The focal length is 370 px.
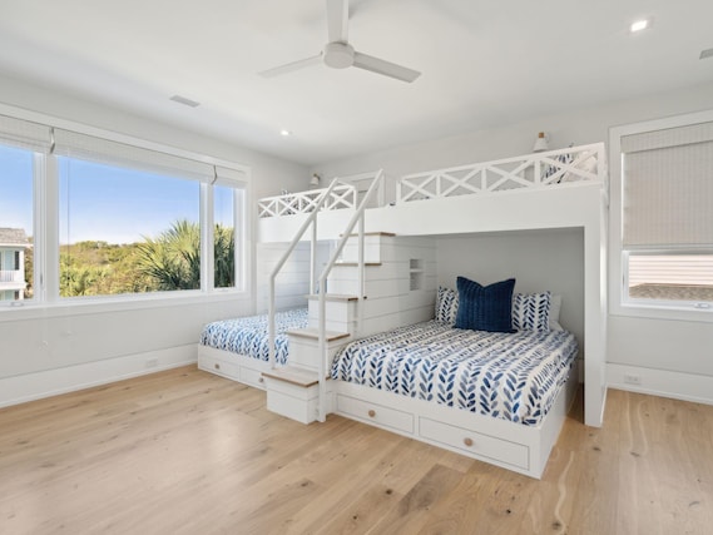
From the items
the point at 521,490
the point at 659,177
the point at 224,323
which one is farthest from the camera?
the point at 224,323

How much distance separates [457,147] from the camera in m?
4.38

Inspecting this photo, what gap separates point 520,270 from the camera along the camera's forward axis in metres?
3.98

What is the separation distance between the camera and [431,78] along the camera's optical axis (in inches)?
120

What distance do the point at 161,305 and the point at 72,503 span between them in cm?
245

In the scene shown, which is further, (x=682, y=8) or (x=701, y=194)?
(x=701, y=194)

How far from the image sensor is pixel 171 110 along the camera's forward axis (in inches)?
146

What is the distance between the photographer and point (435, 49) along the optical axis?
8.60 feet

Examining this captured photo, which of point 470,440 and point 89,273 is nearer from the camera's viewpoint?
point 470,440

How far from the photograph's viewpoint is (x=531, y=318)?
3.60 metres

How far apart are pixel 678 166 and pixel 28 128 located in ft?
18.1

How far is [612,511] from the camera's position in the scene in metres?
1.76

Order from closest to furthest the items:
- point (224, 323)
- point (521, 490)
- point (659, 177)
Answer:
1. point (521, 490)
2. point (659, 177)
3. point (224, 323)

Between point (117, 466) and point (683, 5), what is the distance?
4.23 meters

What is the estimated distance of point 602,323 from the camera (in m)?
2.76

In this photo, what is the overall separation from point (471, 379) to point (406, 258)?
1798 millimetres

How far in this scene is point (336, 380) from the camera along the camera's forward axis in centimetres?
286

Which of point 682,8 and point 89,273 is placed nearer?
point 682,8

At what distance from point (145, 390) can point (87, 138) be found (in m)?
2.39

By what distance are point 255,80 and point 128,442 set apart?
284 centimetres

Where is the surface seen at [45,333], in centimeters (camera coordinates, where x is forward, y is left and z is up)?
(326, 269, -58)

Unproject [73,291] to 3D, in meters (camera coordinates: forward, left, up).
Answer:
(3.52, 2.65, -0.22)

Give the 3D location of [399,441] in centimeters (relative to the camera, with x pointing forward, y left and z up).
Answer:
(245, -28, -114)
